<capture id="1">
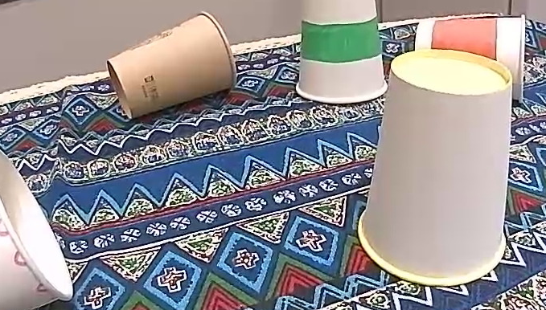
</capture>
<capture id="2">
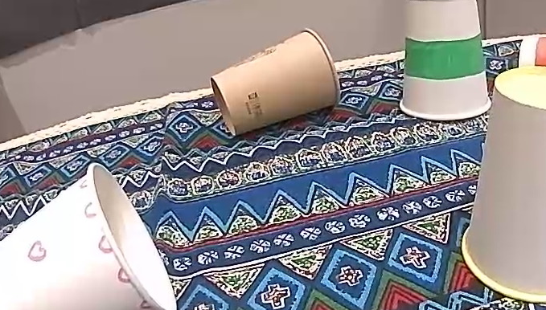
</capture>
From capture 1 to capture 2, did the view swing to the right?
no
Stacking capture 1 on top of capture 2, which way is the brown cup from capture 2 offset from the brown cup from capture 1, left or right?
right
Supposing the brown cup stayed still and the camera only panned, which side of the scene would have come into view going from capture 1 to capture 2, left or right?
left
